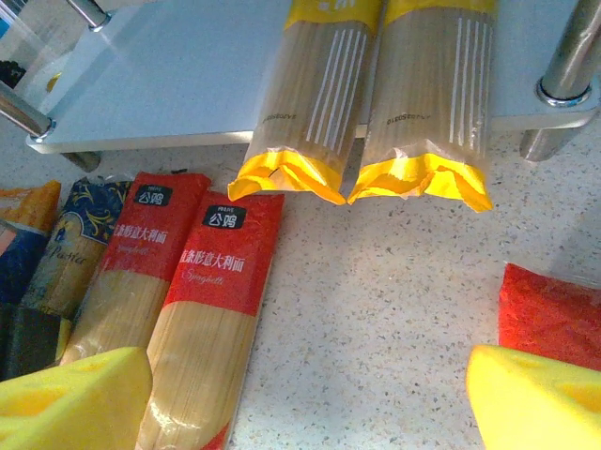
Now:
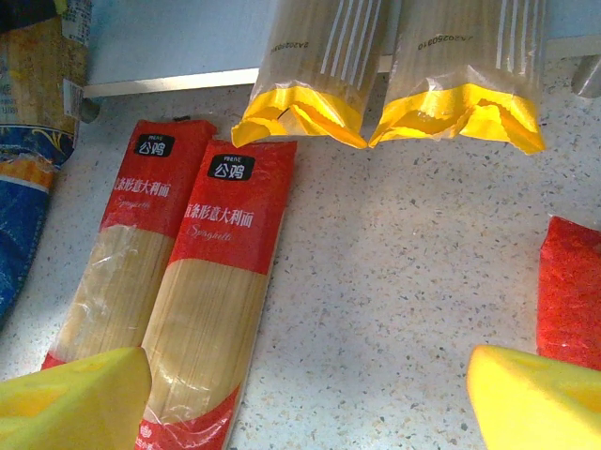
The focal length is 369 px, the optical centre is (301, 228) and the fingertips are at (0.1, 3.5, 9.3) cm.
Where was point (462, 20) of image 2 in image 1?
[422, 102]
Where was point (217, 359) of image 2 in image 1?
[208, 397]
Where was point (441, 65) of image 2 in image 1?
[406, 138]
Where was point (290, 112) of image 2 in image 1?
[280, 171]
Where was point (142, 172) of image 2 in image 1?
[141, 220]
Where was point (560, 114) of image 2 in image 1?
[511, 175]
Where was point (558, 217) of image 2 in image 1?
[512, 264]
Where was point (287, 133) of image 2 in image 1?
[277, 188]
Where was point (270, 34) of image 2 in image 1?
[263, 105]
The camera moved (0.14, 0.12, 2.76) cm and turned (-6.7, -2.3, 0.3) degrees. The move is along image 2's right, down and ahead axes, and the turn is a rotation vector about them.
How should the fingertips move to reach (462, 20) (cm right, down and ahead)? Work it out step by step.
In image 1: (422, 102)
Lens distortion: small
Corrected for the turn = (422, 102) rotated by (6.7, 2.3, -0.3) degrees = (444, 49)
Disparity in y = 49 − 20 = 29 px
Pixels from centre = 49 − 228 = -179 px
Depth = (focal length × move down − pixels from centre × move ahead) / disparity = (369 × 0.12 − (-179) × 2.76) / 29 = (44.28 − (-494.04)) / 29 = 538.32 / 29 = 18.6 cm
Right of the camera ≈ 8.2 cm
Down from the camera ≈ -10.7 cm
From the fingertips = (right, down, depth) − fingertips = (8.2, -10.7, 18.6) − (0.1, 3.5, 9.3) = (8.1, -14.2, 9.3) cm
Between the fingers? no
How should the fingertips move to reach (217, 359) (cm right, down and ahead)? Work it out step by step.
In image 1: (208, 397)
Lens distortion: small, but the shift is too small to rely on once the turn is undone
Estimated depth ≈ 24.3 cm
Right of the camera = (x − centre x) × depth / focal length = (217 − 301) × 24.3 / 369 = -5.5 cm
Down from the camera = (y − centre y) × depth / focal length = (359 − 228) × 24.3 / 369 = 8.6 cm
From the fingertips = (right, down, depth) − fingertips = (-5.5, 8.6, 24.3) − (0.1, 3.5, 9.3) = (-5.6, 5.1, 15.0) cm
Between the fingers? no
